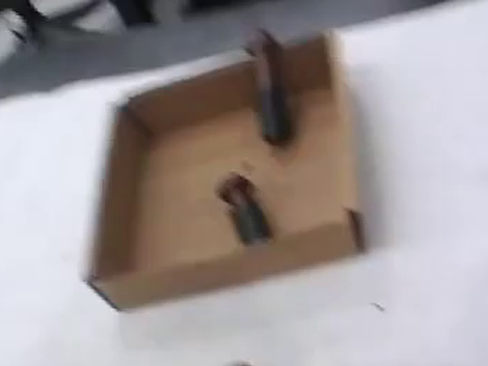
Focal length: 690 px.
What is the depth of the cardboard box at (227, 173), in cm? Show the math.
True size ≈ 15.8 cm
Endpoints: (100, 206), (353, 141)
Apparent size = √((353 − 100)² + (206 − 141)²) = 261 px
Distance from the camera = focal length × true size ÷ apparent size = 690 × 15.8 ÷ 261 = 41.8 cm
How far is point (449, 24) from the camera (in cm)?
46.2
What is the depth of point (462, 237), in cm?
36.1
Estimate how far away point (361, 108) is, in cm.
44.6
